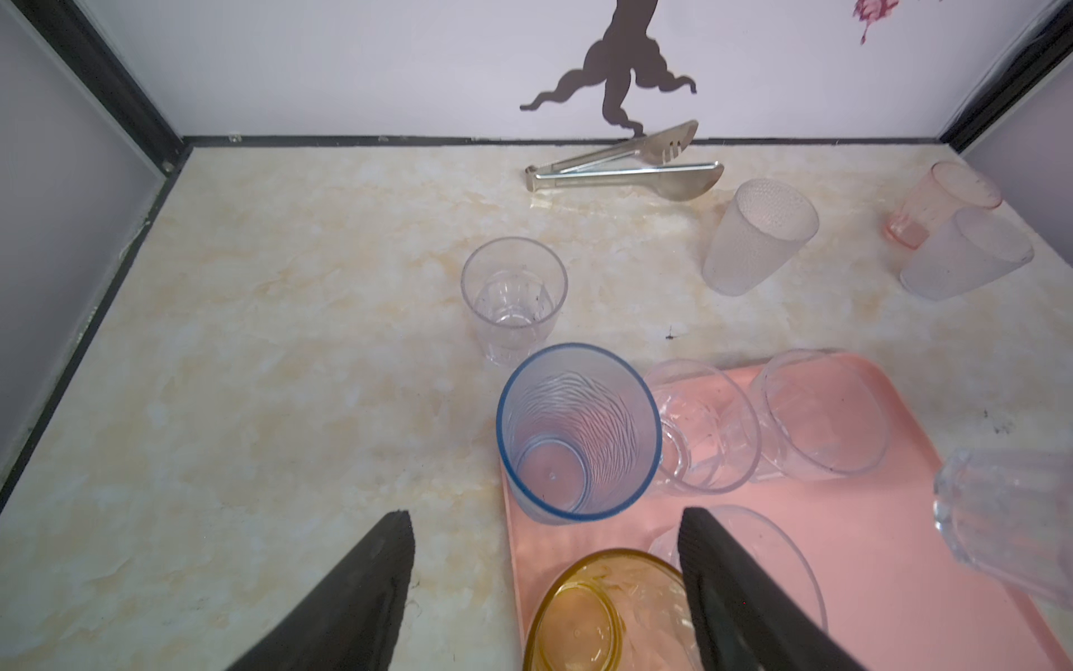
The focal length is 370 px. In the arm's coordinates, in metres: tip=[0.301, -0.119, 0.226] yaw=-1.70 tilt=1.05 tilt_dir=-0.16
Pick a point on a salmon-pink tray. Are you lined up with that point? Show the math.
Salmon-pink tray: at (918, 613)
Spot straight below the gripper: (521, 568)
Offset right in the picture ≈ 0.294 m
Offset up in the picture ≈ -0.028 m
Picture right, in the arm's axes = (cos(yaw), sin(yaw)) = (cos(-1.70), sin(-1.70)) = (-0.129, -0.992)
Picture up, in the arm's axes = (-sin(yaw), cos(yaw)) = (0.992, -0.129)
Move = offset right × picture right + offset up × picture up = 0.294 × (-0.129, -0.992) + (-0.028) × (0.992, -0.129) = (-0.066, -0.288) m
Target = tip + move = (0.301, -0.119) + (-0.066, -0.288) = (0.235, -0.407) m
Distance to move = √((-0.066)² + (-0.288)²) = 0.295 m
Lined up (within 0.02 m)? 0.295 ≥ 0.02, so no
